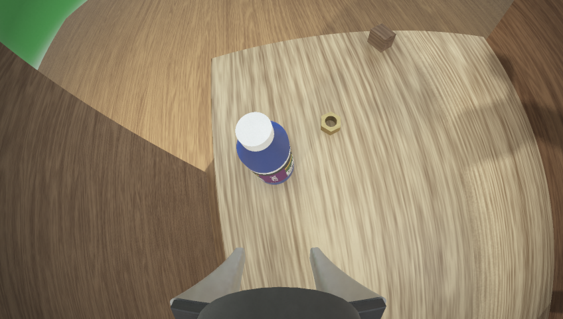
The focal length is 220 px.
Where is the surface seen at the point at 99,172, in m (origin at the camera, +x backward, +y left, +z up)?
(-0.400, 0.432, -0.031)

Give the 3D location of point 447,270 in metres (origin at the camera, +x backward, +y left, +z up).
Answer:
(-0.220, -0.234, -0.156)

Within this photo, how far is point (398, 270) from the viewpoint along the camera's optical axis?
0.233 m

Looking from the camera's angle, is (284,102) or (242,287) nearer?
(242,287)

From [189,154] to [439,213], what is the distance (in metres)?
1.135

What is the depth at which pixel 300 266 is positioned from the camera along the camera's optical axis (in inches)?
9.88

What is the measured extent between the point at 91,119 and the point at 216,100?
1.179 feet

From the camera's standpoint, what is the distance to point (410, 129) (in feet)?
0.923

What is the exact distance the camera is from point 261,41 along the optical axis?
50.51 inches

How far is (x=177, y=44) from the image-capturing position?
4.560 feet

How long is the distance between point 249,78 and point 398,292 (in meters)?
0.380

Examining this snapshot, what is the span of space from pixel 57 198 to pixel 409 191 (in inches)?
23.78

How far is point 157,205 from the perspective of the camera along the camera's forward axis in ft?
2.035

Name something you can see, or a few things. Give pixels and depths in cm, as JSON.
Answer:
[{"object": "nut", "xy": [332, 118], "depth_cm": 29.1}, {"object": "block", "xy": [381, 37], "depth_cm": 29.4}, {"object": "bottle", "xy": [264, 148], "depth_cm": 18.1}]

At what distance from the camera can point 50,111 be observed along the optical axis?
0.259 metres

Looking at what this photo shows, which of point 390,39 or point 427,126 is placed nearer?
point 427,126

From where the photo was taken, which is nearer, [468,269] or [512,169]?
[468,269]

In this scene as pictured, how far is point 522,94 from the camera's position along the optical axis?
27.6 centimetres
